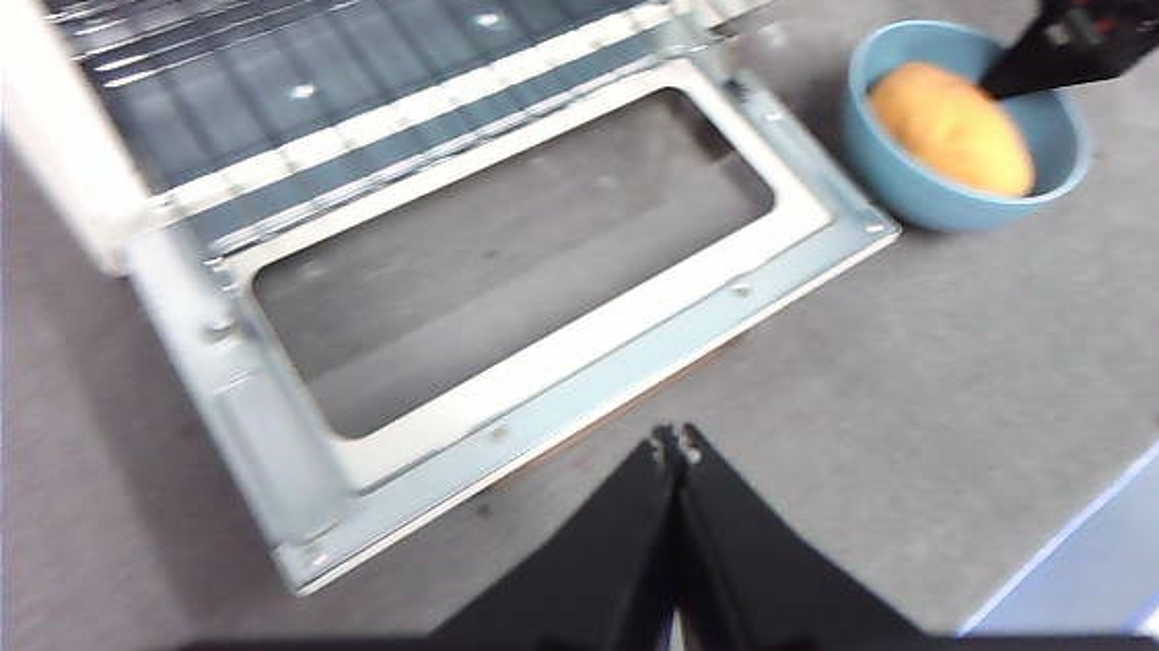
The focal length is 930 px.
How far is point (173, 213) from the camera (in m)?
0.376
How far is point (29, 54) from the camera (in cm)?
28.4
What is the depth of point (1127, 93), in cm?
56.4
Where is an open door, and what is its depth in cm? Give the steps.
Location: (803, 235)
Edges: (208, 422), (790, 120)
Apparent span = √((790 - 208)² + (422 - 120)²) = 656 px
Physical span ≈ 28.5 cm
Distance from the camera = focal length · physical span / apparent span = 930 · 28.5 / 656 = 40.4 cm
